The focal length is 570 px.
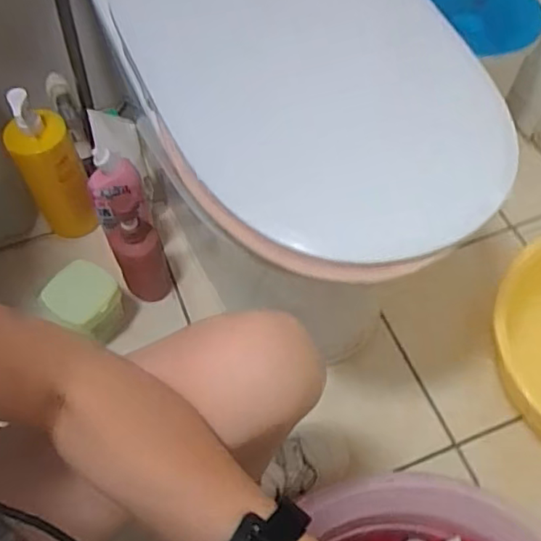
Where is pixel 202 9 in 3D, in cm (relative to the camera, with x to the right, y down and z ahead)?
(-9.1, -35.3, 77.9)

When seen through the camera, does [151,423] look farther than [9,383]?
Yes

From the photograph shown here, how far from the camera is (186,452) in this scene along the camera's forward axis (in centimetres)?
33.6

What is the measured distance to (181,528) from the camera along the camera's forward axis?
1.070ft

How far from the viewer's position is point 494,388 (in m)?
0.91

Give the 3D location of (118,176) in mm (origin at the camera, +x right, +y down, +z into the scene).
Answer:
(-223, -137, 839)

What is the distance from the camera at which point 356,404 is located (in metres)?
0.87

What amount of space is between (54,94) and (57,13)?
0.446 feet

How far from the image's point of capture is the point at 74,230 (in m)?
1.03

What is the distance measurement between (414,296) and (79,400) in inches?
31.34

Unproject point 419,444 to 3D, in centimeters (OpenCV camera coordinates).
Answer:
(22.1, 25.7, 85.2)

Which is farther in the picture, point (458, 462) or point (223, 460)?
point (458, 462)

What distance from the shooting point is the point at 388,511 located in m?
0.67

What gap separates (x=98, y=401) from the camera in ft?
1.07

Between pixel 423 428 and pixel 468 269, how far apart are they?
1.036 ft

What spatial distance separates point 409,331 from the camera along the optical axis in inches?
39.24

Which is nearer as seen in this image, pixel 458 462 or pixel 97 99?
pixel 458 462

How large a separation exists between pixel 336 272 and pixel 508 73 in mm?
832

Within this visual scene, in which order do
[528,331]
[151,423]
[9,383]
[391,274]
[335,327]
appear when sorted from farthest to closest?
[528,331]
[335,327]
[391,274]
[151,423]
[9,383]

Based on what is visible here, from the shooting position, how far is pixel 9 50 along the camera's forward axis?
954 millimetres

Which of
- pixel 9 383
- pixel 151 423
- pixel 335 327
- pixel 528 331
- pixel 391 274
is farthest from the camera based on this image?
pixel 528 331

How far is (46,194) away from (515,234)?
829 mm

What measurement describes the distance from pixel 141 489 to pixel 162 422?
0.126 feet
